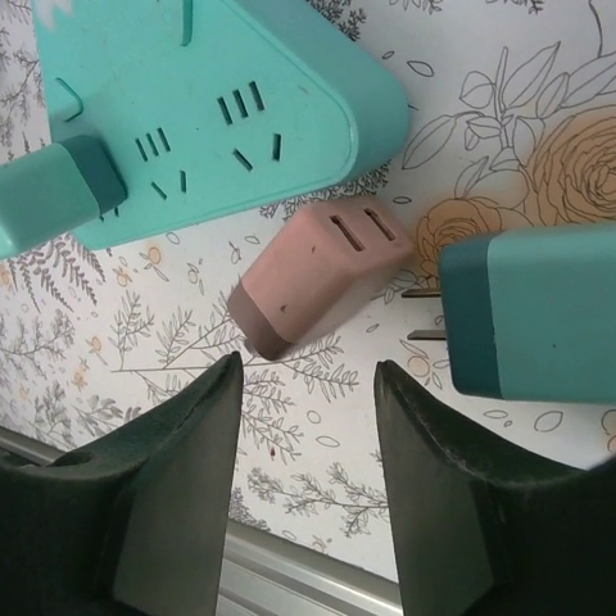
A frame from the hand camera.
Prompt: Which way would a fan aimed from the teal adapter near (549, 307) at the pink USB plug near (339, 250) push the air, right or left as seen by the camera?
Response: left

Prompt: If the teal adapter near (549, 307) were slid straight toward the pink USB plug near (339, 250), would it move left or right across the image?
Response: left

